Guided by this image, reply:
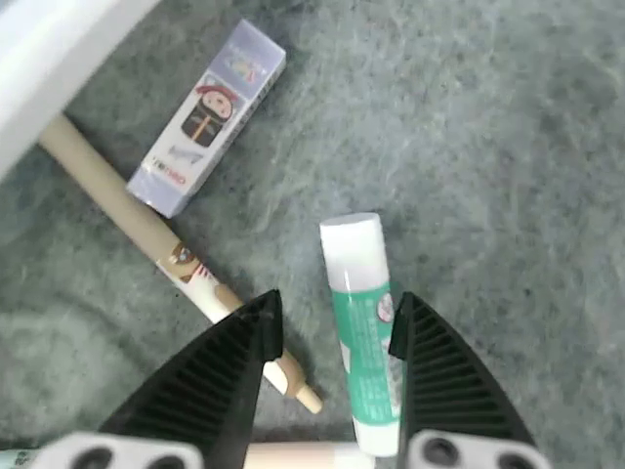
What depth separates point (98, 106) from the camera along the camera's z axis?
5.60 inches

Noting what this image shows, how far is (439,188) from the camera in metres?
0.155

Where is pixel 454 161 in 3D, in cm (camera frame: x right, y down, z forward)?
(4.7, -2.6, 15.4)

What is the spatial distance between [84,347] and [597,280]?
18.8 cm

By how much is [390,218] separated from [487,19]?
7.4 centimetres

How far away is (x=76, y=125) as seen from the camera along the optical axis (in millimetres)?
143

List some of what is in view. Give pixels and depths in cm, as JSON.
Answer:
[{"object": "beige pen", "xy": [166, 260], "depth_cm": 14.6}, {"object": "glue stick", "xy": [363, 337], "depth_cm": 14.4}]

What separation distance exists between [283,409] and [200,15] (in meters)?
0.139

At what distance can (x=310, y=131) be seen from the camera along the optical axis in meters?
0.148

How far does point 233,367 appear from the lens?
0.332ft

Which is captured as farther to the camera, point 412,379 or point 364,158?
point 364,158

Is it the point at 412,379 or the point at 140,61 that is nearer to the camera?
the point at 412,379

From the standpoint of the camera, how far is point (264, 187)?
15.0 cm

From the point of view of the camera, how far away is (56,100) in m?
0.089

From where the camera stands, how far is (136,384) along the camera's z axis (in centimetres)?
15.9

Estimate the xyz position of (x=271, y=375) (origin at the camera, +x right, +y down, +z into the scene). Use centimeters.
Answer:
(-1.7, 5.0, 15.5)

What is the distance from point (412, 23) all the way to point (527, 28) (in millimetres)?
40
